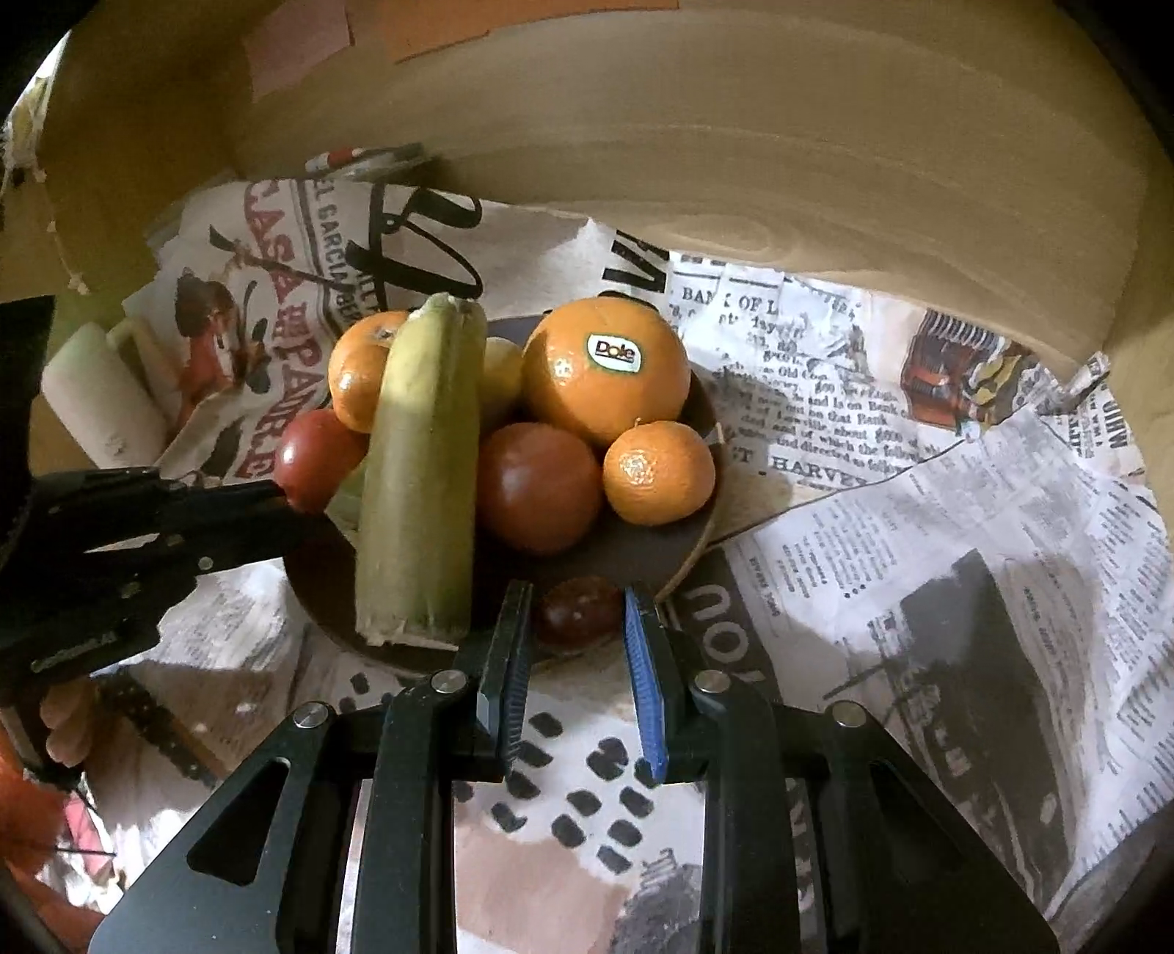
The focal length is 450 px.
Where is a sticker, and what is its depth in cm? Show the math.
Location: (613, 352)
Endpoints: (587, 349), (640, 357)
Apparent size = √((640 − 587)² + (357 − 349)²) = 54 px
Real size ≈ 1.8 cm
Distance from the camera = focal length × real size / apparent size = 450 × 1.8 / 54 = 15.0 cm
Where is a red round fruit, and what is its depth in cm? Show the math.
Location: (540, 481)
Endpoints: (538, 555), (541, 423)
Apparent size = √((541 − 538)² + (555 − 423)²) = 132 px
Real size ≈ 4.3 cm
Distance from the camera = focal length × real size / apparent size = 450 × 4.3 / 132 = 14.7 cm
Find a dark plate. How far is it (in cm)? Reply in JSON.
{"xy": [617, 551], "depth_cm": 15.4}
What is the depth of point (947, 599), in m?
0.128
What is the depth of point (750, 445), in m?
0.194
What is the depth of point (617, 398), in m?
0.153
